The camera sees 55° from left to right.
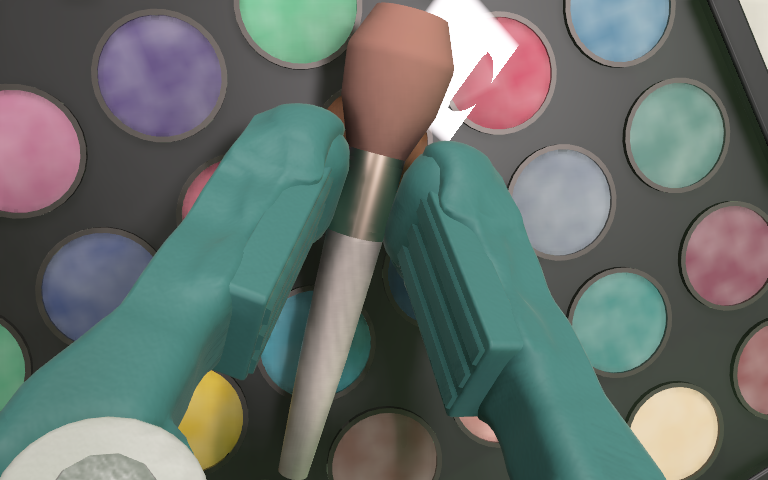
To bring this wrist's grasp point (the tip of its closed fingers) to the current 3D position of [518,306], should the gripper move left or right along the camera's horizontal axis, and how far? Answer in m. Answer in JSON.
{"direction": "right", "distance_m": 0.021}

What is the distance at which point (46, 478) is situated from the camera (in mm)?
62

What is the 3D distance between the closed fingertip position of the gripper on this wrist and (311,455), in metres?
0.049

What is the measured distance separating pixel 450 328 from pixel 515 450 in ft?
0.060

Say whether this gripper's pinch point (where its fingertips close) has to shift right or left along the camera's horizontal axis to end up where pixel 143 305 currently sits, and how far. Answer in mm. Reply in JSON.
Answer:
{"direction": "left", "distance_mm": 24}

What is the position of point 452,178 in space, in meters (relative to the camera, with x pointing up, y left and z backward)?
(0.009, -0.010, -0.109)

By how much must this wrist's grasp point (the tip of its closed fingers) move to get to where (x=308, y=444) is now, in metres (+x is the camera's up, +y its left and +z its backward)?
(-0.045, 0.010, -0.003)

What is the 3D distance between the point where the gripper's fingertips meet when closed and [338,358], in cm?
3.1

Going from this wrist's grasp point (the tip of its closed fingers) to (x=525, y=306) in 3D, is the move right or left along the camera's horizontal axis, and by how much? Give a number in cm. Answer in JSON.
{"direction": "right", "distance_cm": 2.2}

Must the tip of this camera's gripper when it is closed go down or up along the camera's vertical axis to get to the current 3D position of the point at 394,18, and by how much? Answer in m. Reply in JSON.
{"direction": "up", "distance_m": 0.024}

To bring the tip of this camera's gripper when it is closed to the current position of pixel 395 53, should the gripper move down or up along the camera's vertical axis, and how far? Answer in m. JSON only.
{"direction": "up", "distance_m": 0.018}

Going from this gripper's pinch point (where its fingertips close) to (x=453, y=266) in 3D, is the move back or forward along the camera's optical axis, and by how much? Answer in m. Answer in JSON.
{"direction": "back", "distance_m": 0.021}

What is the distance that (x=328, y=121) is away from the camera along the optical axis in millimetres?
108

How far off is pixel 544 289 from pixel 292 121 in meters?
0.044

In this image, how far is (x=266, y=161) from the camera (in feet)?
0.337

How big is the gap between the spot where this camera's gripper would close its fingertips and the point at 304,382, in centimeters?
3.6

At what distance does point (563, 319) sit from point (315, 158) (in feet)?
0.135

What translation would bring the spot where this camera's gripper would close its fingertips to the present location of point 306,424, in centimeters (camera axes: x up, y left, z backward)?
(-4.2, 1.0, -0.2)

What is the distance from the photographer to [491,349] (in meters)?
0.091

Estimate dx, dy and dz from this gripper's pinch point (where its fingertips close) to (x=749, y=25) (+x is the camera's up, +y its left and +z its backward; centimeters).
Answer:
(3.0, -7.2, -1.5)
